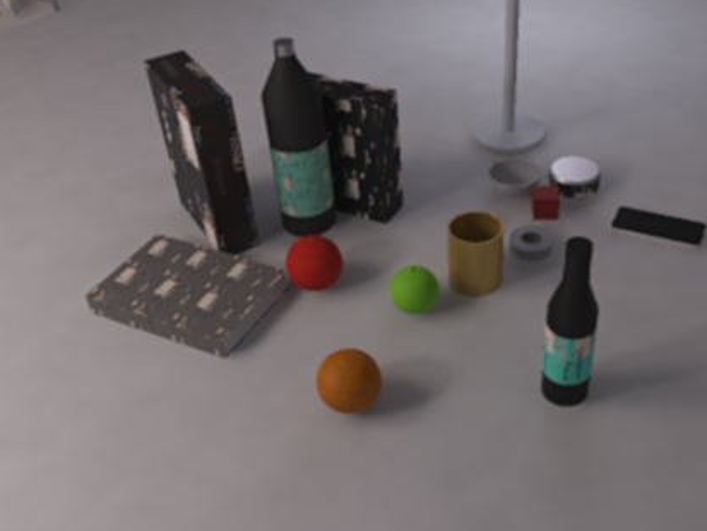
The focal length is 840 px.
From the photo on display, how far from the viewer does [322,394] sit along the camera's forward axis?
1.03m

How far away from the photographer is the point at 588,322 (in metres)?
0.95

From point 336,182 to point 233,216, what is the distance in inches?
7.16

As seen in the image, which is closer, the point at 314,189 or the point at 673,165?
the point at 314,189

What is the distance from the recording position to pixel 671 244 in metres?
1.26

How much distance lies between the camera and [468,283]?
47.17 inches

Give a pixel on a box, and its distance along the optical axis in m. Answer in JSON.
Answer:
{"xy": [362, 148], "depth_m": 1.301}

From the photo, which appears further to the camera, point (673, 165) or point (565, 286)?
point (673, 165)

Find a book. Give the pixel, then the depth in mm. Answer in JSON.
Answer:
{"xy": [189, 293], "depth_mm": 1219}

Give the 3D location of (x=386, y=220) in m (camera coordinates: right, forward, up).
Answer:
(0.053, 1.363, 0.073)

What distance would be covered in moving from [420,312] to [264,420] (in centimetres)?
26.5

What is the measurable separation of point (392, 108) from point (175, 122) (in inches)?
12.78

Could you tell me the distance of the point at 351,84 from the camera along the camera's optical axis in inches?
51.20

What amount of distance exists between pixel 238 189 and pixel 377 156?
21.6cm

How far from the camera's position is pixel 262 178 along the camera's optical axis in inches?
59.47

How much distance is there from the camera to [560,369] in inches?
39.20

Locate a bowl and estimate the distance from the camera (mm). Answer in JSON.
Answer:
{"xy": [514, 177], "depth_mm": 1433}

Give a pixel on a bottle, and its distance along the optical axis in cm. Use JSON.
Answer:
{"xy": [570, 329], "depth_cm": 95.2}

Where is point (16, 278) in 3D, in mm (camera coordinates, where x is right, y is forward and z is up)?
(-521, 1340, -20)

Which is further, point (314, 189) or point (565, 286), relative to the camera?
point (314, 189)

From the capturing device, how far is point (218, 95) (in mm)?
1199
